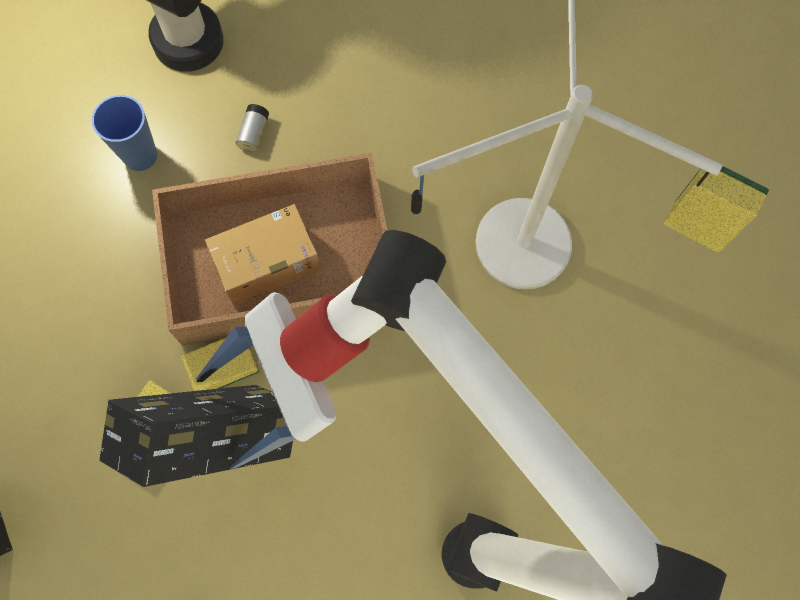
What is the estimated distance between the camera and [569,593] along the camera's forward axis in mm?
756

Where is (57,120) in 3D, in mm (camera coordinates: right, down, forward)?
(-505, -265, 1284)

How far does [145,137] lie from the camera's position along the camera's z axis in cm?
118.9

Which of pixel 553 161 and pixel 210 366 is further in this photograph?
pixel 553 161

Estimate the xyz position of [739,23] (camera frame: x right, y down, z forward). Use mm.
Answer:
(526, -428, 1347)

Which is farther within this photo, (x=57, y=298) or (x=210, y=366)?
(x=57, y=298)

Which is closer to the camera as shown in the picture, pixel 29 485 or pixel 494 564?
pixel 494 564

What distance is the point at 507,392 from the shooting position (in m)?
0.696

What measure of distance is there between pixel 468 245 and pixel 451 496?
13.73 inches

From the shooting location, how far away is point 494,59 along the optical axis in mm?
1323

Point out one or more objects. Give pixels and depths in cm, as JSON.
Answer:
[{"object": "sponge", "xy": [716, 208], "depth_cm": 89.4}, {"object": "battery", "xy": [252, 128], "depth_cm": 124.7}]

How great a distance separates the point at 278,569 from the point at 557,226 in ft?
1.950

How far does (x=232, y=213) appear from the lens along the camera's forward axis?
48.74 inches

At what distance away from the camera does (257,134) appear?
1250 millimetres

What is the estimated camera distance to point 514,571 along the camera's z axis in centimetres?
85.9

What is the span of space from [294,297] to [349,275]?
82 mm

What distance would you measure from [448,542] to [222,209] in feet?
1.823

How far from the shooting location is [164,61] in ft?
4.254
